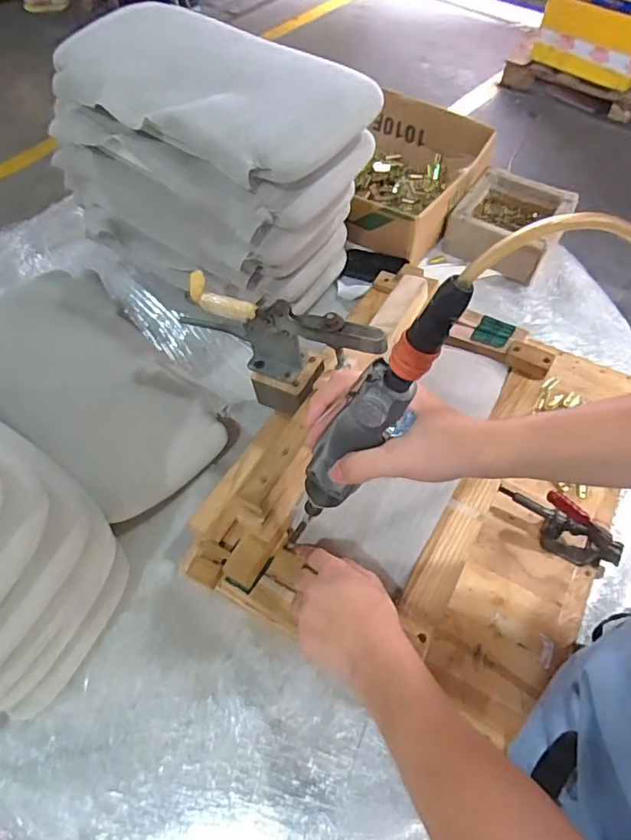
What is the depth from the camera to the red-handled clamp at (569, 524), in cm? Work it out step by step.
Opposite edges: (501, 485), (597, 566)
True size across the line of sight ≈ 14.3 cm
Size in pixels = √((597 − 501)² + (566 − 485)²) = 126 px
Focal length ≈ 530 px
Depth = focal length × true size / size in pixels = 530 × 14.3 / 126 = 60.2 cm
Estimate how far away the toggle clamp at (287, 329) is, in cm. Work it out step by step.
Opposite edges: (188, 291), (384, 352)
True size across the line of sight ≈ 24.2 cm
Size in pixels = √((384 − 188)² + (352 − 291)²) = 205 px
Depth = focal length × true size / size in pixels = 530 × 24.2 / 205 = 62.6 cm
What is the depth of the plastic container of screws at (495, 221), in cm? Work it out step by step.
Opposite edges: (457, 203), (556, 241)
True size across the line of sight ≈ 18.0 cm
Size in pixels = √((556 − 457)² + (241 − 203)²) = 106 px
Depth = focal length × true size / size in pixels = 530 × 18.0 / 106 = 90.0 cm
